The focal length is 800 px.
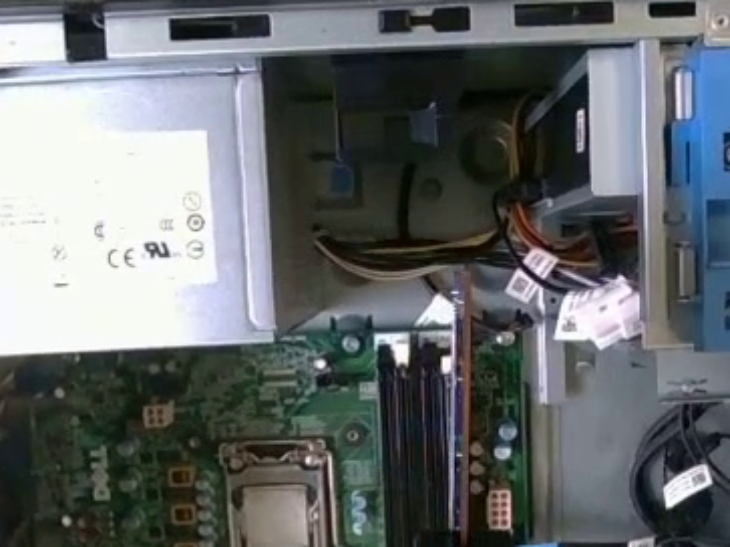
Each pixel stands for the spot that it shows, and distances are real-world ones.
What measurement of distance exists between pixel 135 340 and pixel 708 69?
0.577ft

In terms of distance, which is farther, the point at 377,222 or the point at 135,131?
the point at 377,222

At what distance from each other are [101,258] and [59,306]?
1.9cm

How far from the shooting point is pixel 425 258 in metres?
0.37

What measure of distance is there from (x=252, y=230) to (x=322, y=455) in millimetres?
172

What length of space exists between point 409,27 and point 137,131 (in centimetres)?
8.1

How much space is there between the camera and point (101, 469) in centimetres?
37.8

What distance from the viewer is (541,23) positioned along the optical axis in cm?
21.8

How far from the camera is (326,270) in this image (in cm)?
38.1

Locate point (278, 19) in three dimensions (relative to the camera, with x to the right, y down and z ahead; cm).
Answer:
(-2.3, -6.7, 22.0)

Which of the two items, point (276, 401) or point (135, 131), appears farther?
point (276, 401)

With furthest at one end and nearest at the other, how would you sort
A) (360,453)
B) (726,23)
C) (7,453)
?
(360,453) → (7,453) → (726,23)

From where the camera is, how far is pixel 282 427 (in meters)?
0.37

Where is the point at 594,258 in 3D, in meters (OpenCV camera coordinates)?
(0.102, -0.006, 0.352)

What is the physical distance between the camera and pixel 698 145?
0.706 feet

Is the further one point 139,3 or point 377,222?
point 377,222

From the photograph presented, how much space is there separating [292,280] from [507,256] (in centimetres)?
12.8

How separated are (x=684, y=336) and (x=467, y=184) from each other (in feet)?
0.56

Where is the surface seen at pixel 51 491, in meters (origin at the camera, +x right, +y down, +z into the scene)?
(-0.151, 0.105, 0.379)

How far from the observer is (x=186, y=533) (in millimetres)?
376

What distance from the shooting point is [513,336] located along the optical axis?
369 mm

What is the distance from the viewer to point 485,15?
218 mm

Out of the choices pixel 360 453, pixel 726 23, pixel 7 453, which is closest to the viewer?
pixel 726 23
